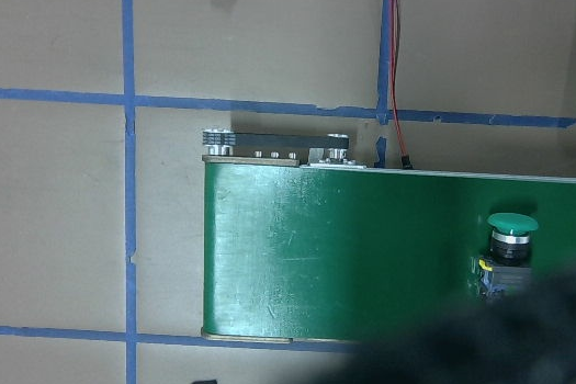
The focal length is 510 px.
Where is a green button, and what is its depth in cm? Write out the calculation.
Position in the image: (508, 223)
Opposite edges: (489, 224), (538, 224)
Size in pixels = 538 − 489 = 49 px
True size ≈ 3.8 cm
Depth = focal length × true size / size in pixels = 510 × 3.8 / 49 = 39.6 cm
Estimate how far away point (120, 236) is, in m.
0.502
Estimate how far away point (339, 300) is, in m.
0.435
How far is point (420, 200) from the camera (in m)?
0.421
